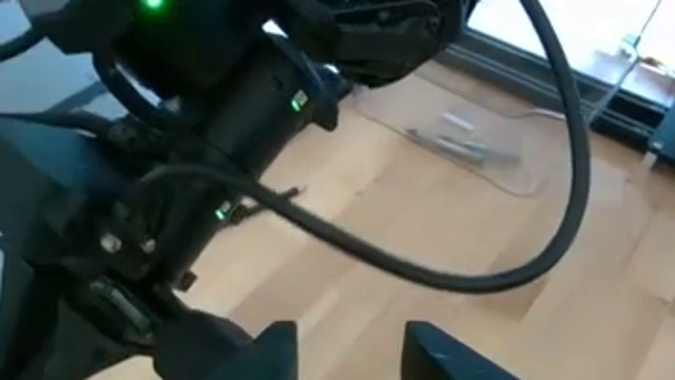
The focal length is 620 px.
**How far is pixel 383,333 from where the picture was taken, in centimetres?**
about 48.8 cm

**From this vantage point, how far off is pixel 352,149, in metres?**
about 0.653 m

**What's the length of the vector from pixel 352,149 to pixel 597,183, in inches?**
about 10.0 in

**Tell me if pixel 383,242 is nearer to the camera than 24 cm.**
nope

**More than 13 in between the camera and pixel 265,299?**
yep

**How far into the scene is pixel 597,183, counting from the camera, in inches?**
about 25.6 in

